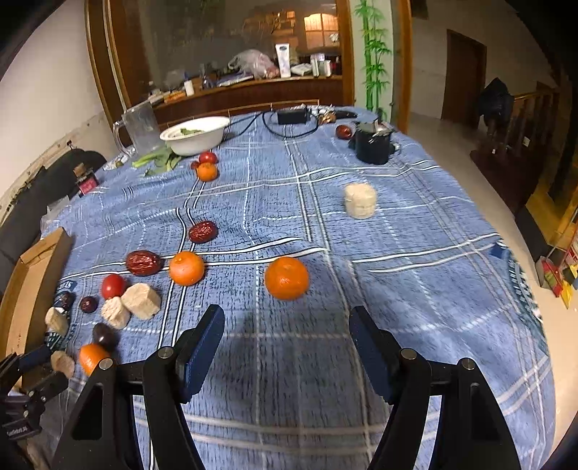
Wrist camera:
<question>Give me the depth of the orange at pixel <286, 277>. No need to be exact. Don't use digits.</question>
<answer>Sixteen centimetres.</answer>
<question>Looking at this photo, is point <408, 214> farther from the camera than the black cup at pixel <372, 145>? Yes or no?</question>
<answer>No.</answer>
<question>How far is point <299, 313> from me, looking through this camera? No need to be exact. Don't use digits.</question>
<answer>Sixteen centimetres.</answer>
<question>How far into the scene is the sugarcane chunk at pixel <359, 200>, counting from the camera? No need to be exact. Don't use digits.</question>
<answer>Twenty-one centimetres.</answer>
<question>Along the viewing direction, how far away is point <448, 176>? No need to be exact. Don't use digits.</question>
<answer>Twenty-five centimetres.</answer>
